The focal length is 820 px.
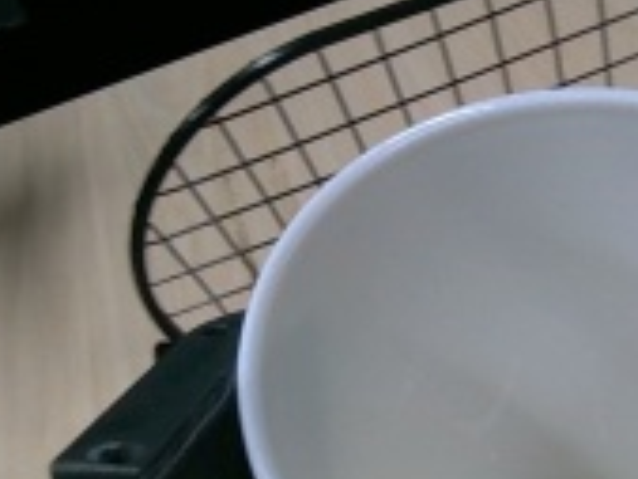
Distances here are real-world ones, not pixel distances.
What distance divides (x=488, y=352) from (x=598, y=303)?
1.7cm

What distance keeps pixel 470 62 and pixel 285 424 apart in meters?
0.375

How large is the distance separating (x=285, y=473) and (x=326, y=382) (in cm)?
1.8

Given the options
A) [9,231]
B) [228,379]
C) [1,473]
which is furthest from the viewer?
[9,231]

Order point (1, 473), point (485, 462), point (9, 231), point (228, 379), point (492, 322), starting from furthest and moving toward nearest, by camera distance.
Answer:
point (9, 231), point (1, 473), point (485, 462), point (492, 322), point (228, 379)

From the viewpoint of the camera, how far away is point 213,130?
0.455 meters

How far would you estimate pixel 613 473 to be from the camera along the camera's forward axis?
13.1 centimetres

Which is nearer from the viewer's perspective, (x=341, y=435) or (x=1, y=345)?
(x=341, y=435)

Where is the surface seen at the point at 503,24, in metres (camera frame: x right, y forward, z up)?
(0.099, 0.437, 0.116)

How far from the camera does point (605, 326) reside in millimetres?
109

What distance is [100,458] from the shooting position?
0.222 feet

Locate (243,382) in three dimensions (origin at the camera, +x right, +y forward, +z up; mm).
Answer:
(-6, 72, -12)

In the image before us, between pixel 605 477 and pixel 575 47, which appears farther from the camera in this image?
pixel 575 47

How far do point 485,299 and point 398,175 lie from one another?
0.025 meters

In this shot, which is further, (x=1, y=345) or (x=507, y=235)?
(x=1, y=345)

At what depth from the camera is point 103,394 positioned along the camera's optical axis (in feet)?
1.169

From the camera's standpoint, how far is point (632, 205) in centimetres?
9.1

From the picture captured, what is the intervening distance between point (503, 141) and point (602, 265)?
2.4cm

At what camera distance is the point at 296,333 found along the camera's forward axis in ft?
0.269

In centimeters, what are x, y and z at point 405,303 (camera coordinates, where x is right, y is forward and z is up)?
(1.0, 9.6, -0.7)

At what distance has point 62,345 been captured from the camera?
382 mm

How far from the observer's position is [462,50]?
0.434m

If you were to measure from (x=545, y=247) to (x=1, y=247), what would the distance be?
0.387 meters
